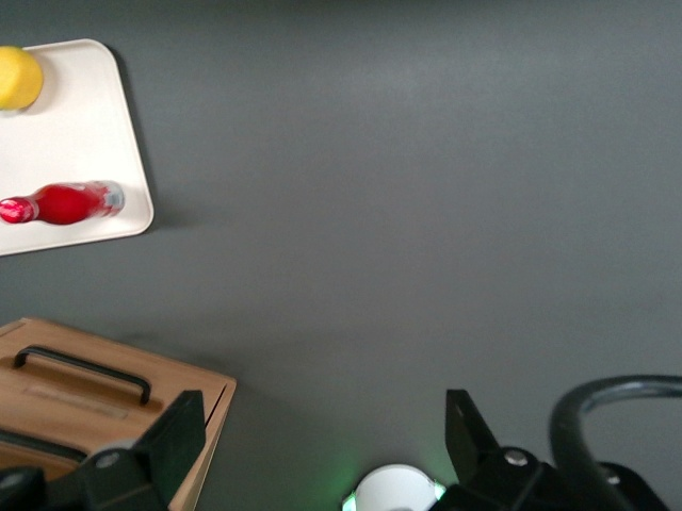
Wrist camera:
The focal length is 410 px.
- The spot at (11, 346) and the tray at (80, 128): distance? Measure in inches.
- 12.2 in
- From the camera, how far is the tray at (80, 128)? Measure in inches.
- 22.6 in
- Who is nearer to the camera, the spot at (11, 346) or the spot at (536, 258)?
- The spot at (11, 346)
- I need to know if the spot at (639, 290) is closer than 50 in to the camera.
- Yes
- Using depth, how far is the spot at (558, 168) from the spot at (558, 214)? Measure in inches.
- 2.8 in
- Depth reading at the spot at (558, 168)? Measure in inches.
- 24.7 in
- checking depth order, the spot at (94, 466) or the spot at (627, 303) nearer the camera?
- The spot at (94, 466)
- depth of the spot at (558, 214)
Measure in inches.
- 25.2 in
